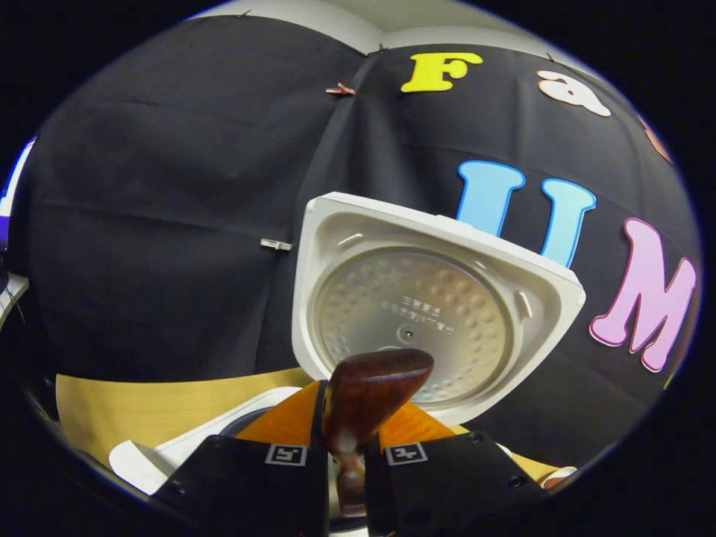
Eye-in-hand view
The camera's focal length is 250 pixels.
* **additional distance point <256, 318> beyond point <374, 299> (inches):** 29.0
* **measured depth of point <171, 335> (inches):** 27.5
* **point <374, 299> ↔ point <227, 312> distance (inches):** 35.3
